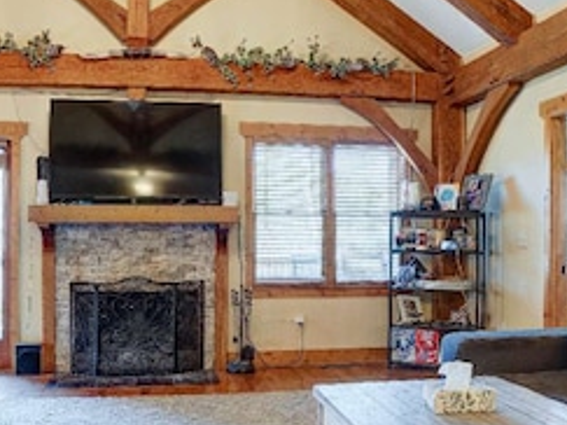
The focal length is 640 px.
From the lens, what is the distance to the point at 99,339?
5232 mm

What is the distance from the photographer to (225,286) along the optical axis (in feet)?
18.5

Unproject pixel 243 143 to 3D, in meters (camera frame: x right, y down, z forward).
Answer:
(-0.37, -0.62, 5.79)

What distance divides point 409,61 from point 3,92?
366 centimetres

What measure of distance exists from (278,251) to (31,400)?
2442 mm

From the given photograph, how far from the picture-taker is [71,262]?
5362 mm

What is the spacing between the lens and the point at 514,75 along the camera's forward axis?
4.88 m

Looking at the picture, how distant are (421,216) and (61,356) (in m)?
3.26

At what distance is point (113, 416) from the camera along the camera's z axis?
410cm

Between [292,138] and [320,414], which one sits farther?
[292,138]

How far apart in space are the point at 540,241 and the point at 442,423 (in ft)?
10.2

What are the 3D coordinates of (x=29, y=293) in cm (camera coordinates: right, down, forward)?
(-222, 70, 545)

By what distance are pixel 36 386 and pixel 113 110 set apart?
234cm

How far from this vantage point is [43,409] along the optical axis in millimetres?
4221

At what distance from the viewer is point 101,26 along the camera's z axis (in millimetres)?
5564

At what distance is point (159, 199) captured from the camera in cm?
541

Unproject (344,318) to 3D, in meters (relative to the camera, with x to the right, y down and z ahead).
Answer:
(0.55, 0.99, 5.89)

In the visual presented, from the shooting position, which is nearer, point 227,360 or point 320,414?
point 320,414

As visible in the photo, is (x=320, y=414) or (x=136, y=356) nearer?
(x=320, y=414)

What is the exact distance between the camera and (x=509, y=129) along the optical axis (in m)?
5.36

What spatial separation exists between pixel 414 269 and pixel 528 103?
5.39ft
